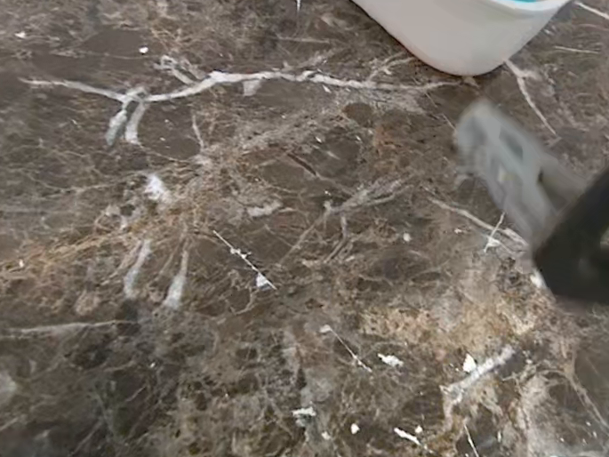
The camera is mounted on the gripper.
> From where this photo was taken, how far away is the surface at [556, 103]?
Depth: 36.2 centimetres.
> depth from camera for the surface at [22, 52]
Its depth is about 27.5 centimetres.
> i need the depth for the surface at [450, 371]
Looks like 25.7 centimetres.
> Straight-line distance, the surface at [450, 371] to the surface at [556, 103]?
They're about 19.2 centimetres apart.
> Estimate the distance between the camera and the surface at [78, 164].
Depth: 25.7 centimetres.
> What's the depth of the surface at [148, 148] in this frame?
About 26.9 centimetres.
